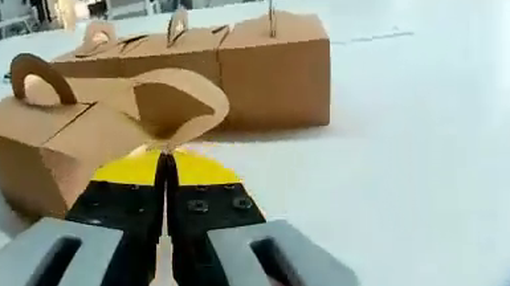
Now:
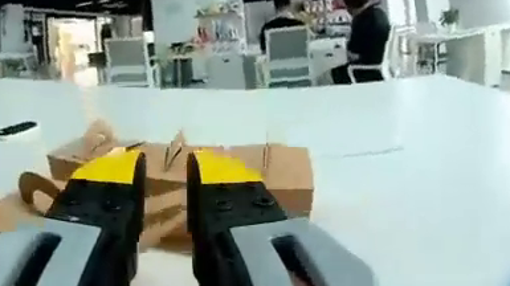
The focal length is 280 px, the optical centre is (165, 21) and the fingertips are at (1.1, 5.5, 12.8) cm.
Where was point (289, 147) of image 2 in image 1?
[296, 14]
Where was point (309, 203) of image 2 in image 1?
[327, 57]
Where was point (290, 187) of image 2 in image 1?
[305, 39]
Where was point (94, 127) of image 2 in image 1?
[95, 26]
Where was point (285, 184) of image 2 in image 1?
[297, 39]
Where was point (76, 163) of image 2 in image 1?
[80, 65]
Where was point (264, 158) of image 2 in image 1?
[271, 23]
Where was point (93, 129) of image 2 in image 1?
[93, 27]
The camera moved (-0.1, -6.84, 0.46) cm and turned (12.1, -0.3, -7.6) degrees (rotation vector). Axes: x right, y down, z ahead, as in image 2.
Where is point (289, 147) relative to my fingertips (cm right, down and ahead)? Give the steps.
Match in image 1: (296, 14)
Lens distortion: too large to triangulate
Depth ≈ 26.2 cm
Right of the camera ≈ 13.6 cm
Down from the camera ≈ 13.8 cm
Offset = (right, down, depth) - fingertips = (13.6, 13.8, 26.2) - (1.1, 5.5, 12.8) = (12.5, 8.3, 13.4) cm
Between the fingers? no
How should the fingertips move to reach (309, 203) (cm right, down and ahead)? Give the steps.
Match in image 1: (327, 57)
Lens distortion: too large to triangulate
Depth ≈ 18.0 cm
Right of the camera ≈ 12.4 cm
Down from the camera ≈ 15.7 cm
Offset = (right, down, depth) - fingertips = (12.4, 15.7, 18.0) - (1.1, 5.5, 12.8) = (11.3, 10.2, 5.2) cm
Between the fingers? no
